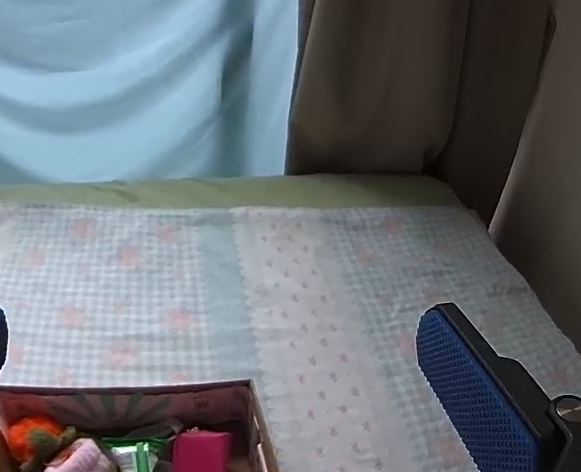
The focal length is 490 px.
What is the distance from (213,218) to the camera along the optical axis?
93.8 cm

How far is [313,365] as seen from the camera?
28.25 inches

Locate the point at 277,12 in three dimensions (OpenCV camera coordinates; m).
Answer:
(-0.020, -0.523, 1.067)

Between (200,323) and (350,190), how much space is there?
0.486m

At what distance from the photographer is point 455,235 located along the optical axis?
98.1 cm

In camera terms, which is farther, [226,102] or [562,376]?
[226,102]

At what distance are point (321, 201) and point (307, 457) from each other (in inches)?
22.29

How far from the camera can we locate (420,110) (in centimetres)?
102.8

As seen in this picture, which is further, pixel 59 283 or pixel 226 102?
pixel 226 102

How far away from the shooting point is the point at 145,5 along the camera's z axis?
0.979 meters

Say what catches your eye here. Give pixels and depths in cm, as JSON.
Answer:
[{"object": "checked bedsheet", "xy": [373, 298], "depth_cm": 83.3}, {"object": "orange plush", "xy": [32, 435], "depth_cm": 46.5}, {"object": "cardboard box", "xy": [262, 437], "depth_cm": 52.0}]

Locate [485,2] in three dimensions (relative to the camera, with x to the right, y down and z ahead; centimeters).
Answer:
(44.2, -48.2, 91.7)

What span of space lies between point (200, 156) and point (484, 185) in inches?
29.45

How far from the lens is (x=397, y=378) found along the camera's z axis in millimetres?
711

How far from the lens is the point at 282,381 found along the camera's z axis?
2.260 feet

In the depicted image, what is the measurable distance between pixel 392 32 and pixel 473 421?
939mm

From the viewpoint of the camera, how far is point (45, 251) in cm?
80.9

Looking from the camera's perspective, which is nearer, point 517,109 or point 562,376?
point 562,376
